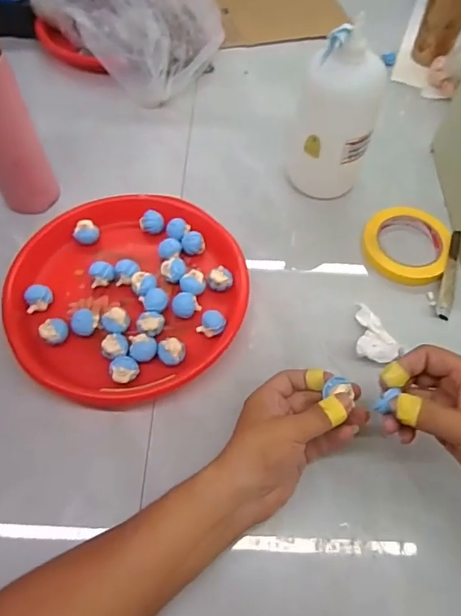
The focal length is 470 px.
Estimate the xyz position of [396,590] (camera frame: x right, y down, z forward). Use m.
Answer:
(0.140, 0.236, 0.398)

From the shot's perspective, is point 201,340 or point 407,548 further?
point 201,340

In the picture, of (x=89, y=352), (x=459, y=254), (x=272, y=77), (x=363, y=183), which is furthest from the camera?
(x=272, y=77)

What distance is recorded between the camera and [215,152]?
66.1 centimetres

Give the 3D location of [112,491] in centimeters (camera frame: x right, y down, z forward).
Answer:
(-10.7, 16.5, 43.4)

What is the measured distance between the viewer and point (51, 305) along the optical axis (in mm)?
516

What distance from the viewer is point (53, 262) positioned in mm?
535

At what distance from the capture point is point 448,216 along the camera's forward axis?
605 millimetres

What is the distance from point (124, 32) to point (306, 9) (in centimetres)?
38.4

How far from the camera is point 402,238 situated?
1.868 feet

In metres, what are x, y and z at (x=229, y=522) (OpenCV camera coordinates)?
(0.000, 0.166, 0.372)

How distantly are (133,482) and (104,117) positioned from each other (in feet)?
1.69

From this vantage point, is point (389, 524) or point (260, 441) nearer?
point (260, 441)

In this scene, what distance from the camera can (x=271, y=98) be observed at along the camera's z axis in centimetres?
70.8

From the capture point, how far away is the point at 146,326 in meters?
0.49

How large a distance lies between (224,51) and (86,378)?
23.12 inches

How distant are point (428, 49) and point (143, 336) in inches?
25.98

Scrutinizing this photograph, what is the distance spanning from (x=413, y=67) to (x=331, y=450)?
0.65 meters

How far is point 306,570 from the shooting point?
1.344ft

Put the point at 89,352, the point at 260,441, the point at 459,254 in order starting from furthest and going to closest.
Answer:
the point at 459,254, the point at 89,352, the point at 260,441

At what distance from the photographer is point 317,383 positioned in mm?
434

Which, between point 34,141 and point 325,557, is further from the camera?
point 34,141

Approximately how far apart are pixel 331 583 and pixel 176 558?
0.464ft
